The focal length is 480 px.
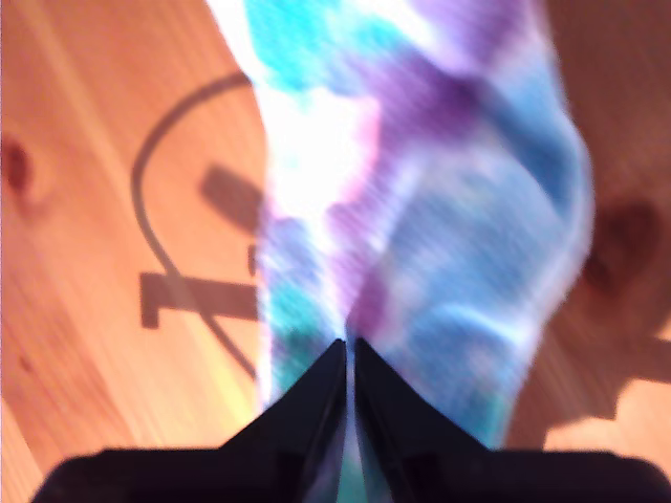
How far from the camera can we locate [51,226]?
163mm

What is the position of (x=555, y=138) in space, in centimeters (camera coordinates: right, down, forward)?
(5.1, -2.7, 11.5)

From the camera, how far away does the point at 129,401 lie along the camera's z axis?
16.5 cm

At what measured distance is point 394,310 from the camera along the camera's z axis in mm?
130

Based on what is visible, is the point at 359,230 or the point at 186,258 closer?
the point at 359,230

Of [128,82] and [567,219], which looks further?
[128,82]

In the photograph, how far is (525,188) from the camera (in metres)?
0.119

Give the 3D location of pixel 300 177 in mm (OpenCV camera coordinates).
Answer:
(-12, -20, 132)

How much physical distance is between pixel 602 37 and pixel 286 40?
78 mm

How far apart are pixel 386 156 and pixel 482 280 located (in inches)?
1.62

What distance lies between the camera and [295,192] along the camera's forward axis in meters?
0.134

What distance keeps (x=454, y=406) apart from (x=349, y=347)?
0.035m

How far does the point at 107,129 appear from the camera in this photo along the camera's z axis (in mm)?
152

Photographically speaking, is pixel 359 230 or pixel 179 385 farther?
pixel 179 385

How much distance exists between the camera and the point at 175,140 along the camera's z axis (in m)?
0.146

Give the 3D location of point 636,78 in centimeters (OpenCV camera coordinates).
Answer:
(6.9, -4.1, 11.2)

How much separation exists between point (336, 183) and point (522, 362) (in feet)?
0.226

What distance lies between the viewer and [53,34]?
0.498 feet

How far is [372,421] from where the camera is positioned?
94 millimetres

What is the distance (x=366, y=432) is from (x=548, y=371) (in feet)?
0.183

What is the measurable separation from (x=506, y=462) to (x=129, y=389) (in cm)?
14.4
